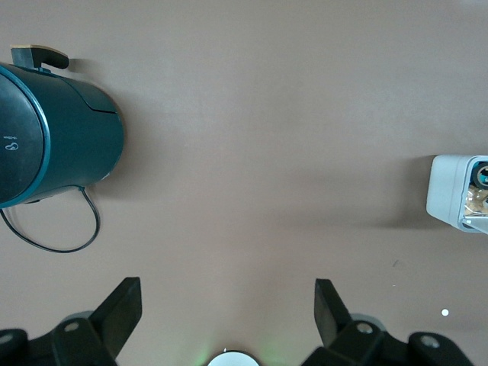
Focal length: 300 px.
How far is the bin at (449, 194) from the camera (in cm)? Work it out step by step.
Physical size ≈ 14.6 cm
Edge pixels: (457, 155), (457, 228)
Size in pixels = 228 − 155 = 73 px
Depth = focal length × physical size ÷ size in pixels = 300 × 14.6 ÷ 73 = 60.0 cm
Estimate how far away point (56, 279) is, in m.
0.722
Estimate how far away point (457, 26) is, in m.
0.620
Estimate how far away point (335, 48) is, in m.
0.628
